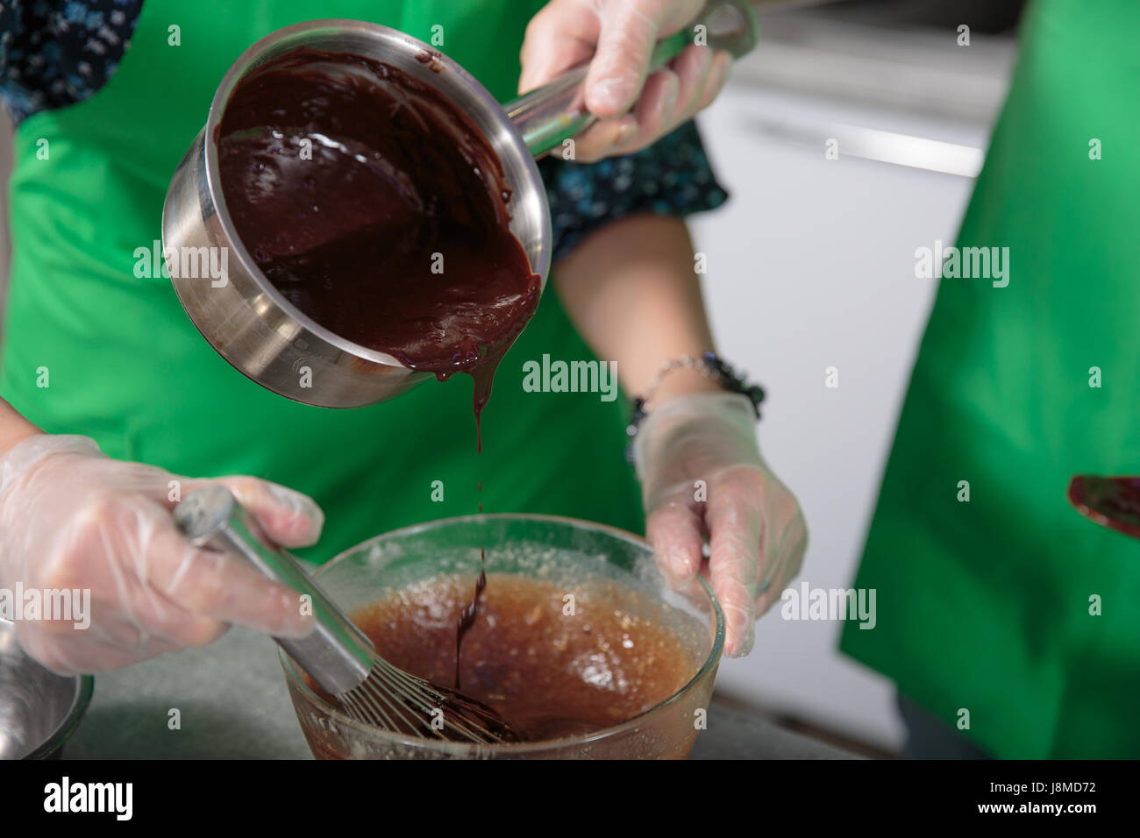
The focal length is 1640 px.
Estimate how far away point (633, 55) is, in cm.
89.8
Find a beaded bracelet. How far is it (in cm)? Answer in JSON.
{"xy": [703, 368], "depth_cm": 104.6}
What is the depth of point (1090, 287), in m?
1.019
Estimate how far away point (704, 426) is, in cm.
100.3
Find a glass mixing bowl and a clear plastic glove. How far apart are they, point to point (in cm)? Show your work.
Glass mixing bowl: pixel (534, 560), depth: about 86.8 cm
Clear plastic glove: pixel (718, 507), depth: about 91.8 cm
Offset across the image: about 10.5 cm
Depth offset = 91.8 - 86.8 = 5.0 cm
Straight-line distance = sqrt(offset across the image^2 + depth offset^2) = sqrt(10.5^2 + 5.0^2) = 11.6 cm
